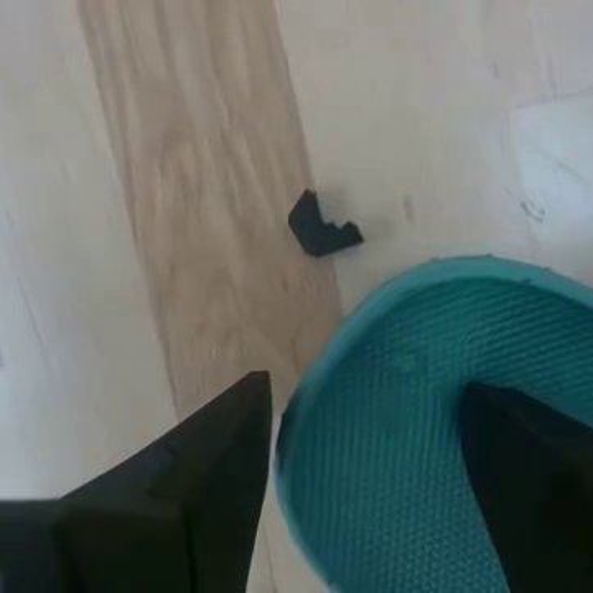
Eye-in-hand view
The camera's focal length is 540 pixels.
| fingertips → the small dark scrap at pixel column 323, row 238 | 3.2 centimetres |
